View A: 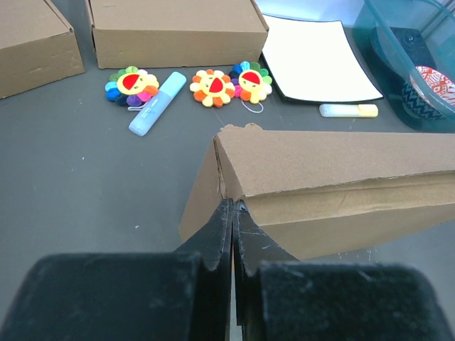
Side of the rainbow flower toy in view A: left.
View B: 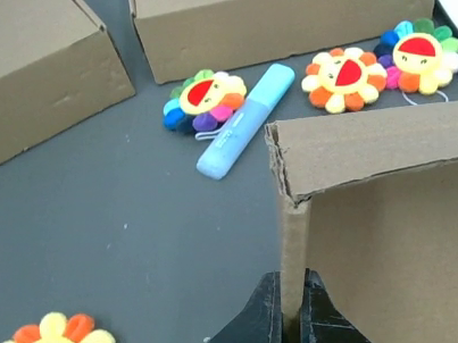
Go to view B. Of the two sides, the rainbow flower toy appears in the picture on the right.
